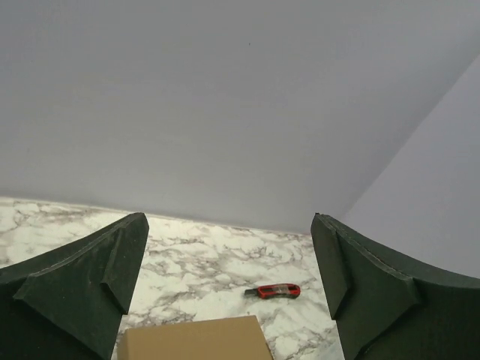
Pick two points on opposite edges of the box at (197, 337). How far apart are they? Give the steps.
Real size ≈ 26.3 cm
Opposite edges: (122, 337), (264, 337)
Size in the image = 264 - 122 = 142 px
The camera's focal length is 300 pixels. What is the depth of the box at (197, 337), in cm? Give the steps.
Distance from the camera = focal length * real size / size in the image = 300 * 26.3 / 142 = 55.6 cm
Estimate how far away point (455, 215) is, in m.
0.787
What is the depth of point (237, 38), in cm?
58.0
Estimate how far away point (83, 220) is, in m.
0.684
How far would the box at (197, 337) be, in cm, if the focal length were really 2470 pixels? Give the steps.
Distance from the camera = focal length * real size / size in the image = 2470 * 26.3 / 142 = 457.5 cm
